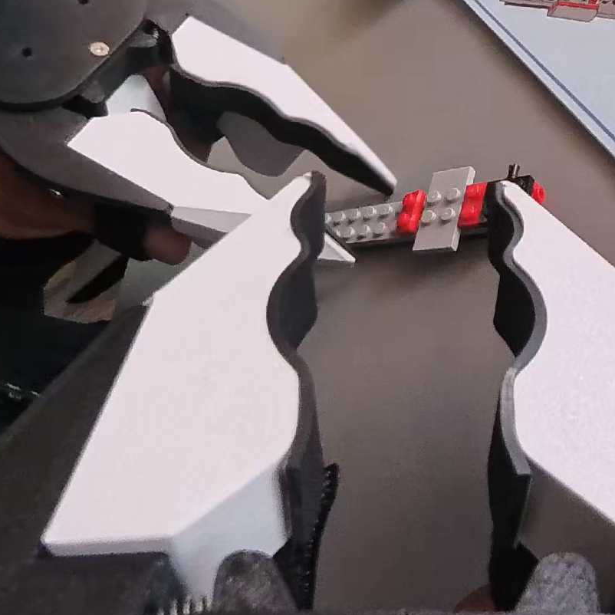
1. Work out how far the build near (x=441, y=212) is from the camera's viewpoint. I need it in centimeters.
It's about 21 cm away.
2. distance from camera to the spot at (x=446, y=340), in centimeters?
19 cm or so.
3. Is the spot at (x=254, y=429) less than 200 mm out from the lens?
Yes.
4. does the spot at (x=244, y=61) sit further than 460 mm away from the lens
No.
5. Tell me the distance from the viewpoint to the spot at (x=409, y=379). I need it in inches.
Close to 8 in.
